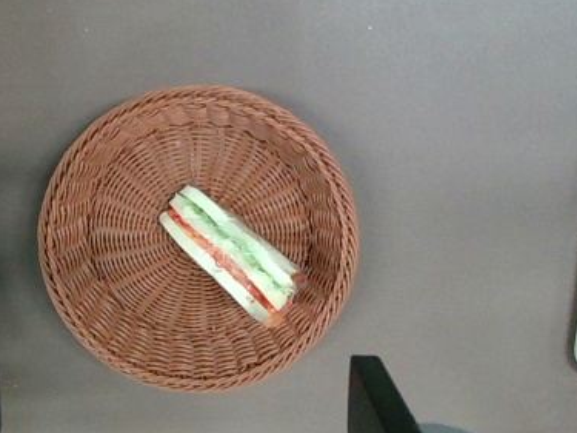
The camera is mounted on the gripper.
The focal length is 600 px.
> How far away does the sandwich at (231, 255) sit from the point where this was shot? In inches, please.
20.2 in
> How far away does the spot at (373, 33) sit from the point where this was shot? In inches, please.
22.3 in
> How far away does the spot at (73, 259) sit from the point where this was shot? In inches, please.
21.8 in
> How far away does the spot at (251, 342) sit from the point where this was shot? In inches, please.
23.7 in
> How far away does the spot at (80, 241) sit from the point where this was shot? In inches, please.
22.2 in
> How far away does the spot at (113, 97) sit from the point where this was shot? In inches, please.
21.7 in
